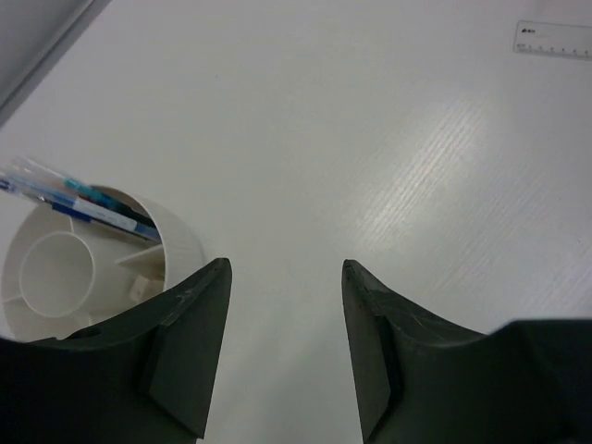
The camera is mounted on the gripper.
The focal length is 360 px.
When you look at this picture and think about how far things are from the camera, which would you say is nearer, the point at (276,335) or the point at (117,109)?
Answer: the point at (276,335)
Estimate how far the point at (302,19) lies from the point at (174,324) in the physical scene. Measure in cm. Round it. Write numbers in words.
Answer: forty centimetres
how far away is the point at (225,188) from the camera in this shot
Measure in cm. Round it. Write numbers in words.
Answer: thirty-seven centimetres
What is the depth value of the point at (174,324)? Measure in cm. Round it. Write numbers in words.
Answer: nine centimetres
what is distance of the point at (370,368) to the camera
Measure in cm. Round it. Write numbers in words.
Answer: nine centimetres
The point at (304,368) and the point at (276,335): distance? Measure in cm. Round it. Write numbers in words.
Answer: four centimetres
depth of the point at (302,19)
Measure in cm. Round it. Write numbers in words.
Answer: thirty-nine centimetres
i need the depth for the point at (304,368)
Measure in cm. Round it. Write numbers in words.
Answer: thirty-three centimetres
